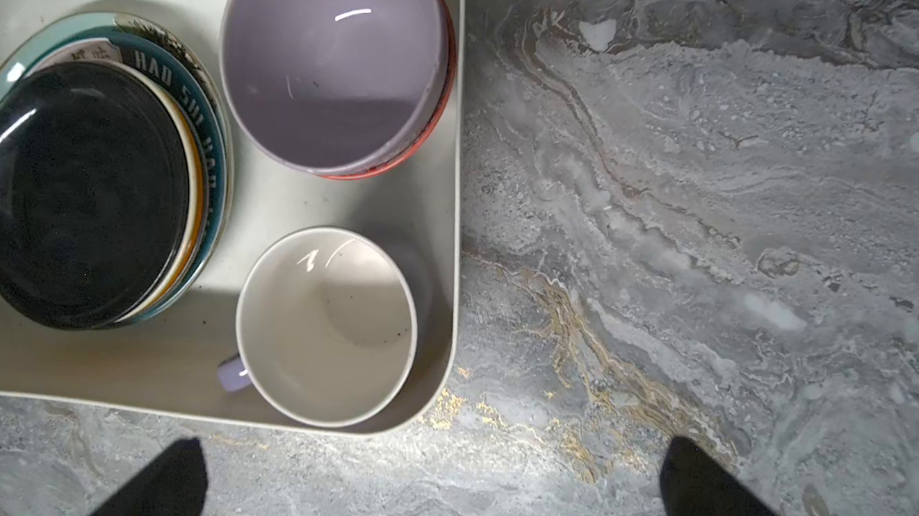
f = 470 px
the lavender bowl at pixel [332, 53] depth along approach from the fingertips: 19.9 centimeters.
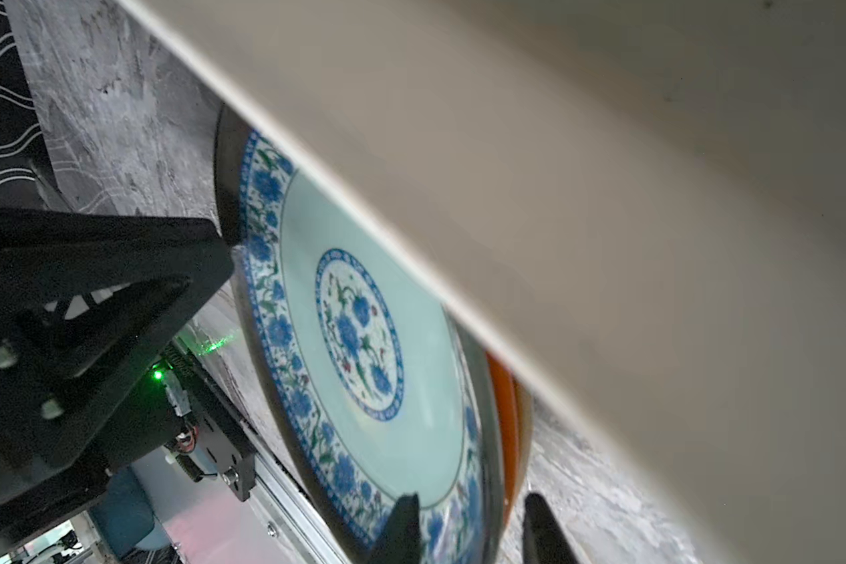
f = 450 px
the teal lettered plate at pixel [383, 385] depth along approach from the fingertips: 5.1 centimeters.
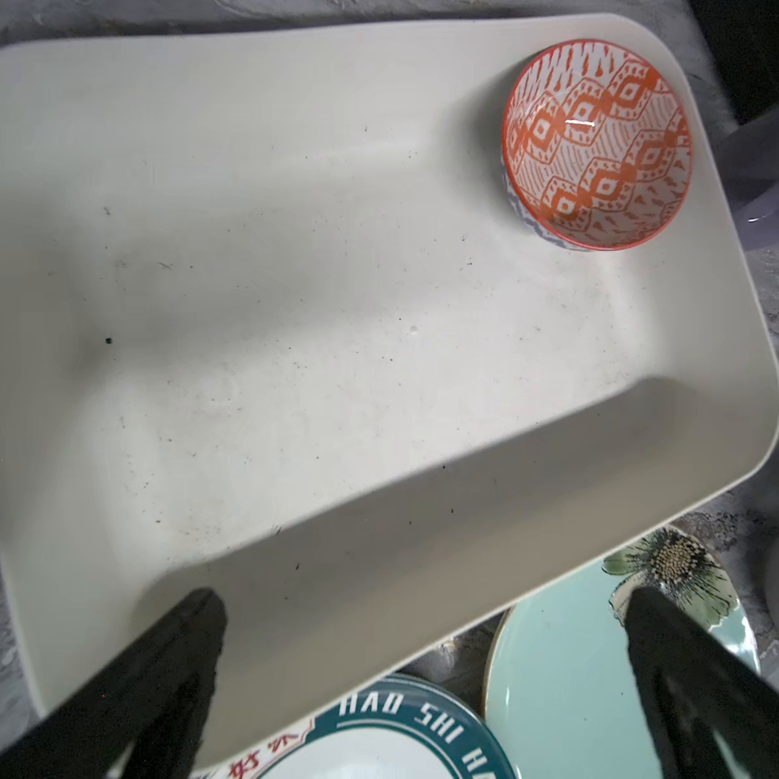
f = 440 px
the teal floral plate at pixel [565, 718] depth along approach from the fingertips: 8.7 centimeters.
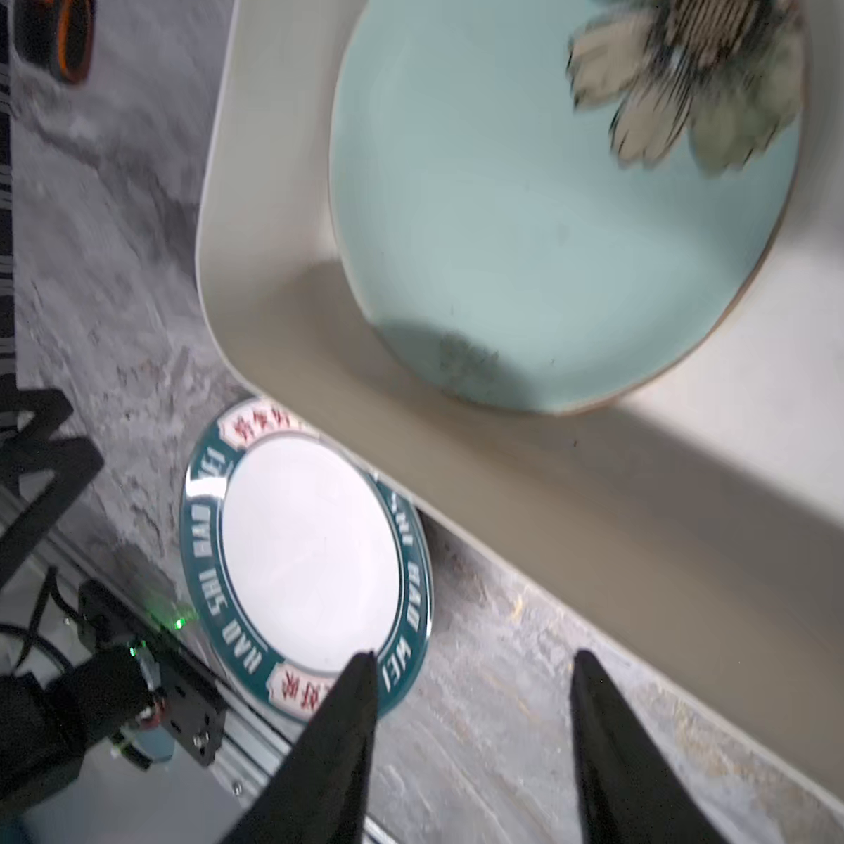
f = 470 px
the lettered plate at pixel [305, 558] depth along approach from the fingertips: 15.1 centimeters.
